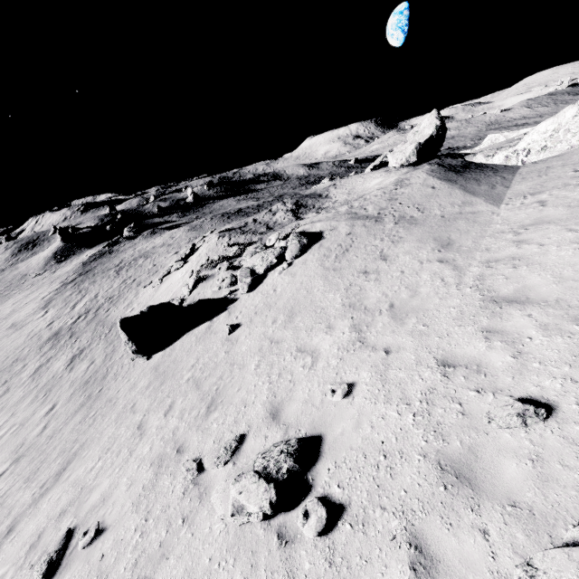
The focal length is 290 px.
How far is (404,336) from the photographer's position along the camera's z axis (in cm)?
709

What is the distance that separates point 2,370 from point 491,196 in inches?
1381

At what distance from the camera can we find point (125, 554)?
5.72 meters

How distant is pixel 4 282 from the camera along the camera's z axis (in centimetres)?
5228

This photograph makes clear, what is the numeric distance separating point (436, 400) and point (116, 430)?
420 inches

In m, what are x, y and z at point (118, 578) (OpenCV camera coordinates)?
(-3.16, 5.32, 5.33)

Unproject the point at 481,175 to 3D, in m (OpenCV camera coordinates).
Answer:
(9.54, -5.68, 14.36)

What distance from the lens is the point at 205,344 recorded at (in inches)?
499

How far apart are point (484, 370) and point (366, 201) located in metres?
15.0

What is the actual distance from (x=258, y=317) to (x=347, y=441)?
7.28m

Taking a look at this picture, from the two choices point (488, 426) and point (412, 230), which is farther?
point (412, 230)

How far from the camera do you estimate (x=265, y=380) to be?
28.0ft

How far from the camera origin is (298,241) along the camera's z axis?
1516cm

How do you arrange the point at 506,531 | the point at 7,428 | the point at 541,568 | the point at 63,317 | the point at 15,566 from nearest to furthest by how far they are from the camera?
the point at 541,568
the point at 506,531
the point at 15,566
the point at 7,428
the point at 63,317

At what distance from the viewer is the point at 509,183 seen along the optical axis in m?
13.0

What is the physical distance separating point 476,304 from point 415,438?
378cm

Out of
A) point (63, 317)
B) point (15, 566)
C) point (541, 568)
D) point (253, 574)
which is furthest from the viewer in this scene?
point (63, 317)

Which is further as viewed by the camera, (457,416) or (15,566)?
(15,566)

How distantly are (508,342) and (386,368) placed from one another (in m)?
2.33

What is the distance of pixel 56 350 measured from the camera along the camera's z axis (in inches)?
872

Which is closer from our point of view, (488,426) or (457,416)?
(488,426)

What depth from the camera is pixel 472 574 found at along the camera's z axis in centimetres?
312

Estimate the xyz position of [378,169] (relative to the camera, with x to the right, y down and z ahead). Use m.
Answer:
(8.29, -11.15, 26.92)
